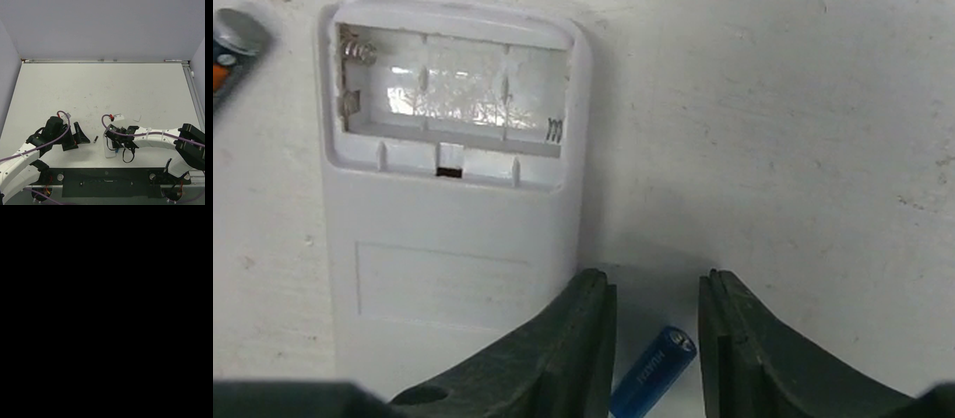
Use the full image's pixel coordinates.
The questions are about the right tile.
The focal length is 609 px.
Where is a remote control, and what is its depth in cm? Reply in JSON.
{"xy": [451, 249], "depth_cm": 13.0}
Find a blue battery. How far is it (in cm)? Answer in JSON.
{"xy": [650, 378], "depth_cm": 15.4}
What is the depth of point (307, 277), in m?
0.151
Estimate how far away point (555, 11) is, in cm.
12.9
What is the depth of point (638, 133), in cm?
13.8
